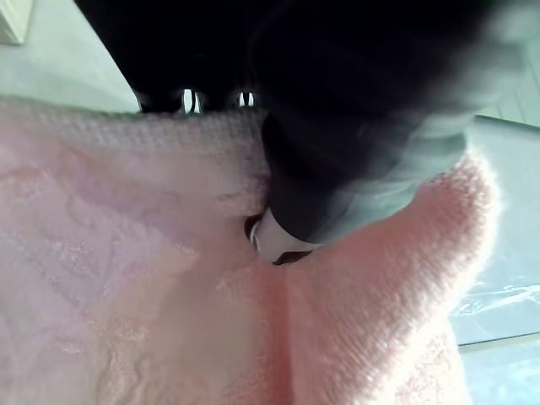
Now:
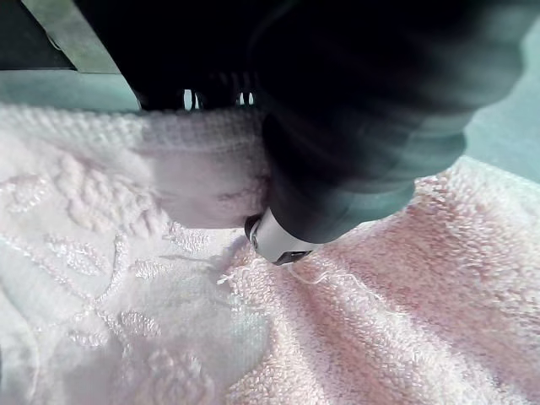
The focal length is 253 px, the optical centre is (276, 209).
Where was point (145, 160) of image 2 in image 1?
moved
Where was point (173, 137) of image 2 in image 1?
moved
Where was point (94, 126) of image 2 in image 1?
moved
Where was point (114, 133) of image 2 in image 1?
moved
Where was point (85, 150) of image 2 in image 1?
moved
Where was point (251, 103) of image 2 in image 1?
moved
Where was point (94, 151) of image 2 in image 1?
moved
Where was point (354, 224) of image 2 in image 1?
on the gripper
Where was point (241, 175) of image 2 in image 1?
moved
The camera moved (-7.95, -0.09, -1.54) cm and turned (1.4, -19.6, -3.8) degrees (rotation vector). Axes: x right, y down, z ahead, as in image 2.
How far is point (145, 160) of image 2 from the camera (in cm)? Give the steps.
Match in image 1: it moved, so can't triangulate
Depth ≈ 9.3 cm
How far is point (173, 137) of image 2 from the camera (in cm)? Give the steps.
Match in image 1: it moved, so can't triangulate
Depth ≈ 8.5 cm
